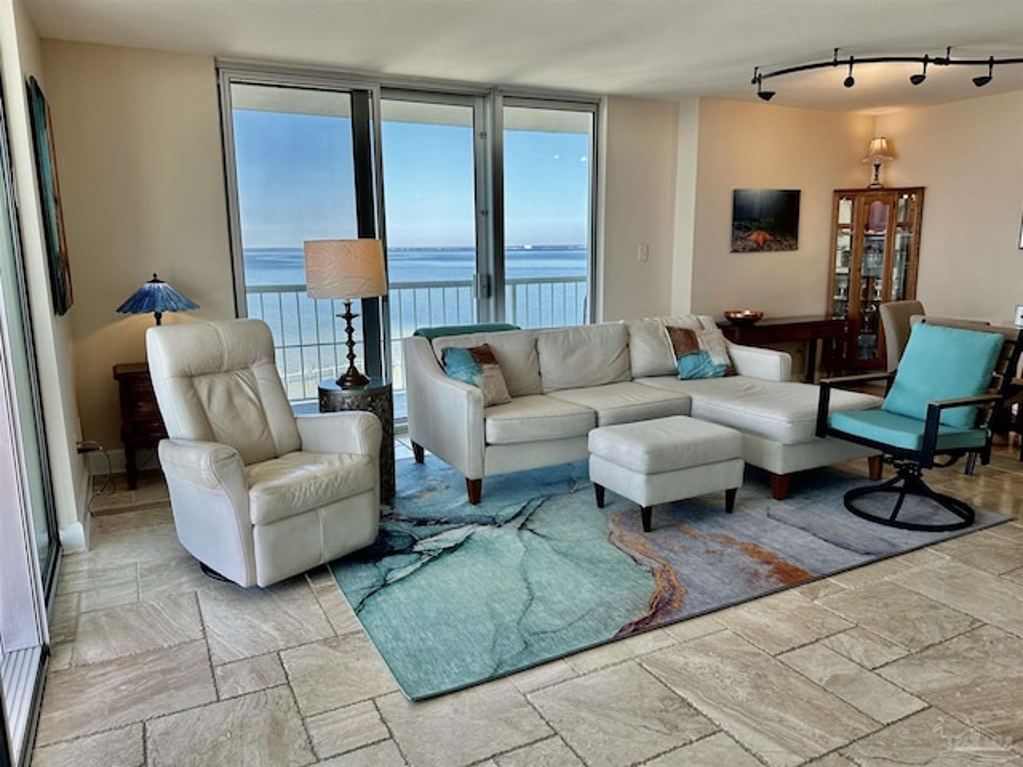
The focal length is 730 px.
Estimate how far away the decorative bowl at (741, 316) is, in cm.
610.5
